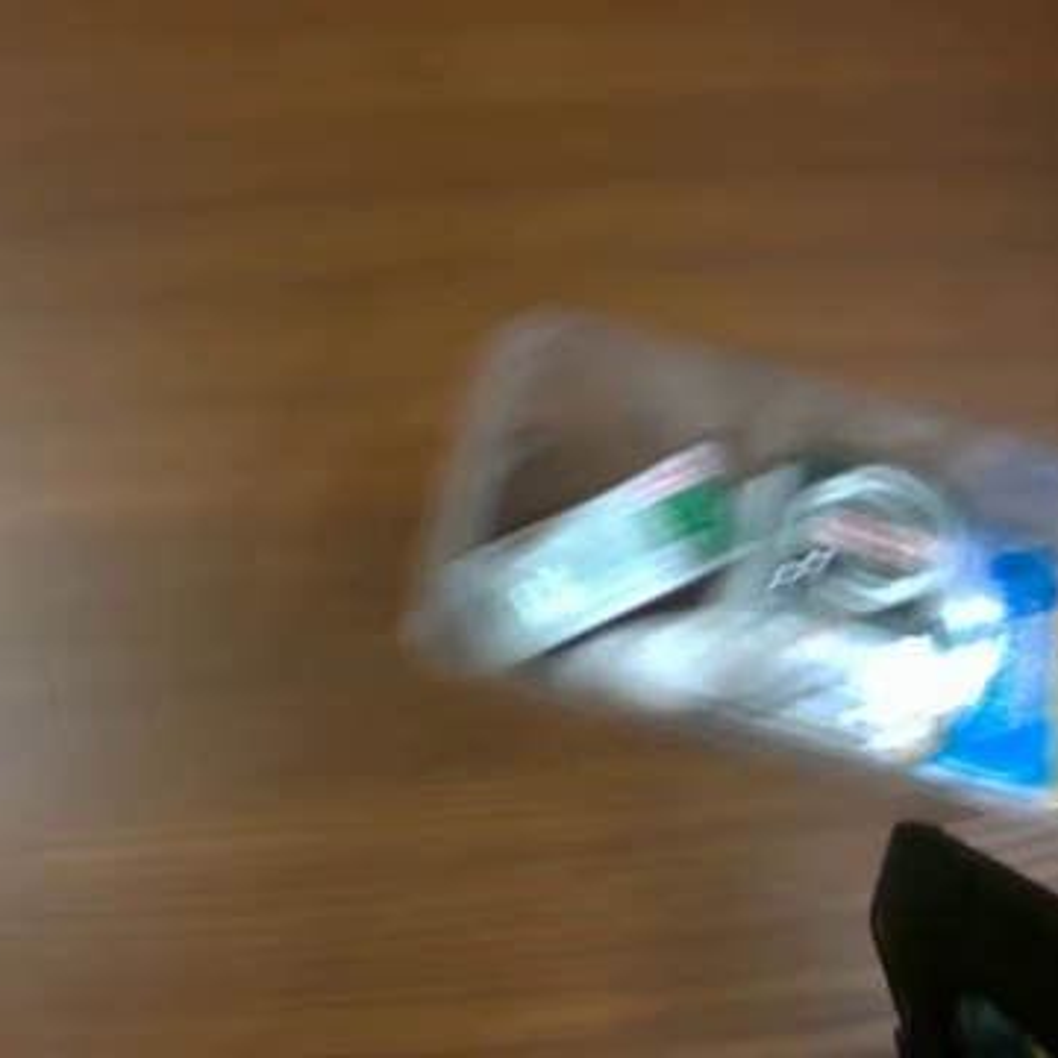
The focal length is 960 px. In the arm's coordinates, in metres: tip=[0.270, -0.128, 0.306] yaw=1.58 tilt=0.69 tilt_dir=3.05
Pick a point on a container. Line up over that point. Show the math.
Container: pixel (756, 556)
Going straight down, the gripper lands at: (358, 781)
Offset right in the picture ~ 0.164 m
Offset up in the picture ~ 0.094 m
Picture right, in the arm's axes = (cos(yaw), sin(yaw)) = (cos(1.58), sin(1.58)) = (-0.009, 1.000)
Picture up, in the arm's axes = (-sin(yaw), cos(yaw)) = (-1.000, -0.009)
Move = offset right * picture right + offset up * picture up = 0.164 * (-0.009, 1.000) + 0.094 * (-1.000, -0.009) = (-0.095, 0.163) m
Target = tip + move = (0.270, -0.128) + (-0.095, 0.163) = (0.175, 0.035) m
Length of the move = sqrt((-0.095)**2 + 0.163**2) = 0.189 m
Already lined up (within 0.02 m)? 0.189 >= 0.02, so no
